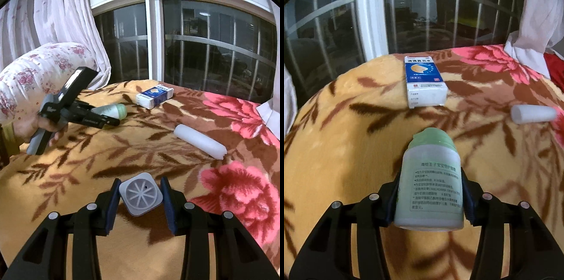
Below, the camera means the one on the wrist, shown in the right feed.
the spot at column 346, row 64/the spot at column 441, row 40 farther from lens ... The spot at column 441, row 40.
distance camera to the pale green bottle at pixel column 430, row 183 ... 3in.
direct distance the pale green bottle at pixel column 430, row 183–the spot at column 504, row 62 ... 16in.
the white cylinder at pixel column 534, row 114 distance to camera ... 6in.
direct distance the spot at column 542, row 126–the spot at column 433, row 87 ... 8in.
